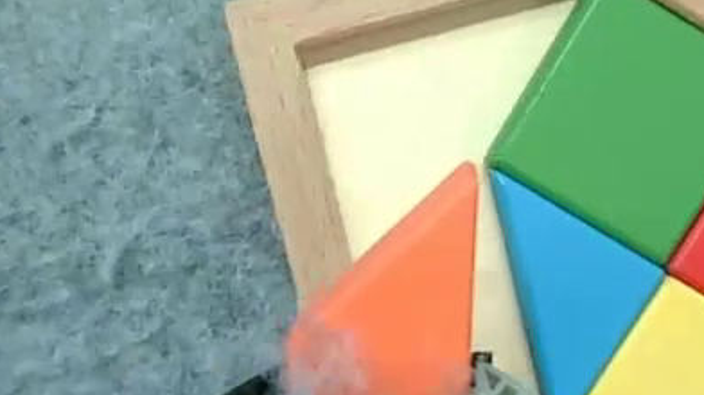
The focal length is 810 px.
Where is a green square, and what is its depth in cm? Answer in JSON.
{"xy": [633, 112], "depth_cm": 13.3}
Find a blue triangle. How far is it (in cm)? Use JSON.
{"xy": [568, 289], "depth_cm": 13.8}
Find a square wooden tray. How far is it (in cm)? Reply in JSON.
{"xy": [270, 128], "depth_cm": 13.6}
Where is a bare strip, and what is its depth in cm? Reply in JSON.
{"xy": [399, 112], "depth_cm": 14.1}
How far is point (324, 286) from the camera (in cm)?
13.9
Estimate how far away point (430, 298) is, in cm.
11.3
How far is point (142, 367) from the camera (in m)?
0.15
